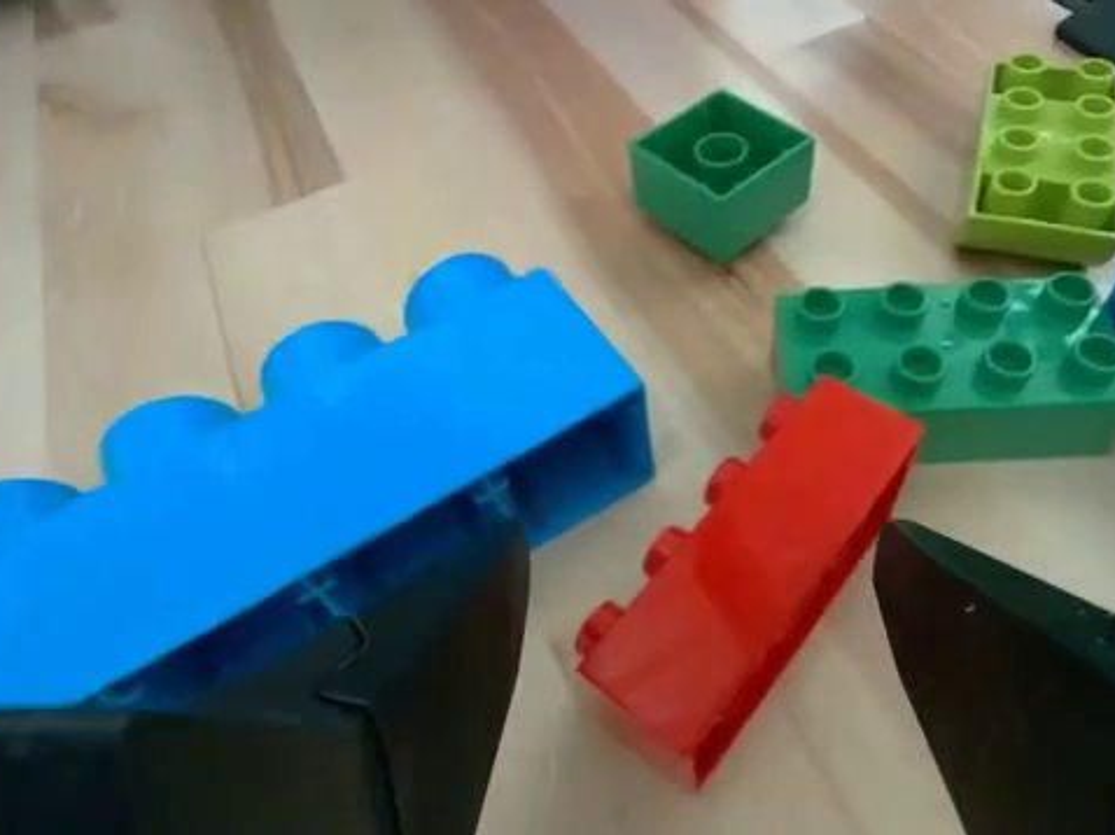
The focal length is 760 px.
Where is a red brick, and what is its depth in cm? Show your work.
Location: (742, 581)
Edge pixels: (629, 723), (863, 394)
Apparent span = √((863 − 629)² + (723 − 394)²) = 404 px
Physical span ≈ 6.5 cm
Depth = focal length × physical span / apparent span = 760 × 6.5 / 404 = 12.2 cm
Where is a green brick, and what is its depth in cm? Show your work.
Location: (952, 362)
Edge pixels: (953, 282), (963, 461)
Apparent span = √((963 − 953)² + (461 − 282)²) = 179 px
Physical span ≈ 3.6 cm
Depth = focal length × physical span / apparent span = 760 × 3.6 / 179 = 15.3 cm
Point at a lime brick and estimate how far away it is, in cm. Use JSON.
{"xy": [1048, 152], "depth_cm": 17.6}
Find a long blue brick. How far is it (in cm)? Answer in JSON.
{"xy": [290, 504], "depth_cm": 12.4}
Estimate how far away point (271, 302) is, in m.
0.196
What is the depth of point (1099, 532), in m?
0.142
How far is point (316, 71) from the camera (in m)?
0.260
